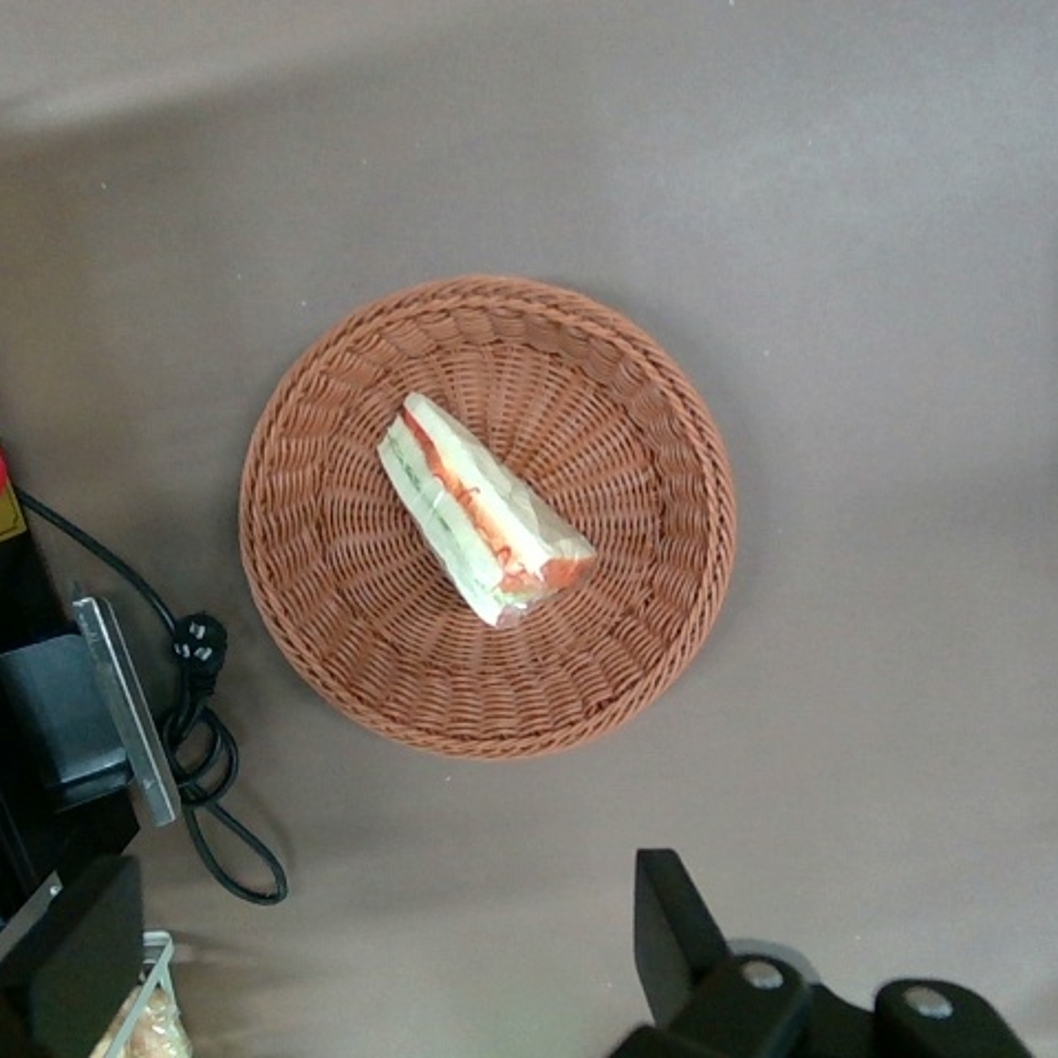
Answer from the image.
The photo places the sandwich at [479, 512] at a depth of 455 millimetres.
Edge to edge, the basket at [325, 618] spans 291 millimetres.
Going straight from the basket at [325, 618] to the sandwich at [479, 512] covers 153 millimetres.
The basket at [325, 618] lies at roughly 548 millimetres from the camera.
